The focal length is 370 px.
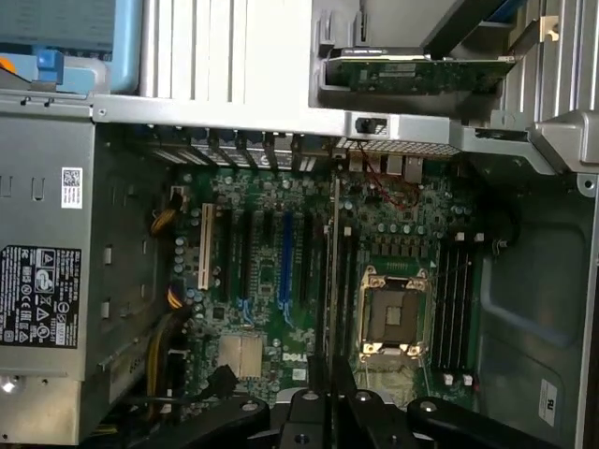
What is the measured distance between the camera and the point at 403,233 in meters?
0.385

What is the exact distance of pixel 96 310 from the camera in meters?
0.246

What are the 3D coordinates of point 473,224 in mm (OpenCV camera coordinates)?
(184, -5, 387)

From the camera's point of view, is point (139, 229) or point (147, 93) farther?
point (147, 93)

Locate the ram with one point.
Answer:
[333,261]

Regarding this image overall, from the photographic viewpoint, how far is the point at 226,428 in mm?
90

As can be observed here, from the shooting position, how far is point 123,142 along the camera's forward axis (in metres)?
0.264

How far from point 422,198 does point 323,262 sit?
4.86 inches

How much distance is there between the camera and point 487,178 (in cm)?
32.6

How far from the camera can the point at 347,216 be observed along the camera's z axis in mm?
384

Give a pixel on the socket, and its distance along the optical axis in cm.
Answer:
(391, 317), 38.7 cm

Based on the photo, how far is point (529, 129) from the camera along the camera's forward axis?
0.812 feet

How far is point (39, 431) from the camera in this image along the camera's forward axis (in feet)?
0.775

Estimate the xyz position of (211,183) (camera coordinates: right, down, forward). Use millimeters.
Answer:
(-90, -46, 379)

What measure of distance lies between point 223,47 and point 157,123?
20.9cm

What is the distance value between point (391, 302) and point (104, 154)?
29.6 cm

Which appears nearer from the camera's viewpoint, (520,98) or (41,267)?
(41,267)

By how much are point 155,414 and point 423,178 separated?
33.9 centimetres

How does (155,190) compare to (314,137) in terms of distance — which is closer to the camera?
(314,137)
